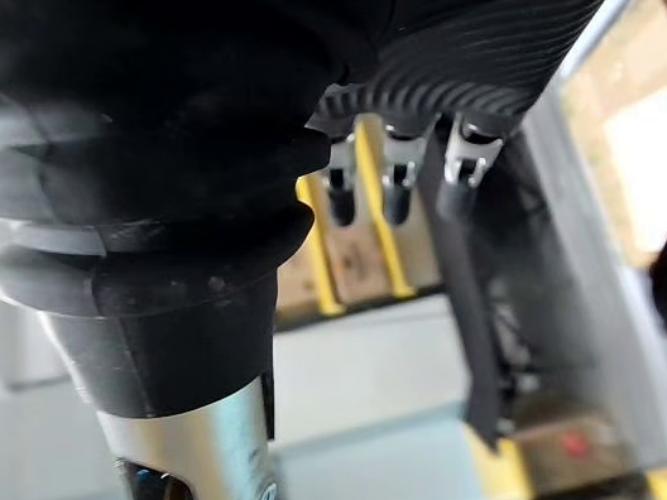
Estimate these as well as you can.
### Is the spot at (x=252, y=441) further away from the camera than the spot at (x=200, y=154)? Reply YES or NO.
YES

### Tell me the distance from the viewpoint to the spot at (x=76, y=148). Report lengths in centimetres.
4.4 centimeters.

### Is the spot at (x=408, y=171) nearer than 9 centimeters to the camera or not? Reply YES or NO.
NO

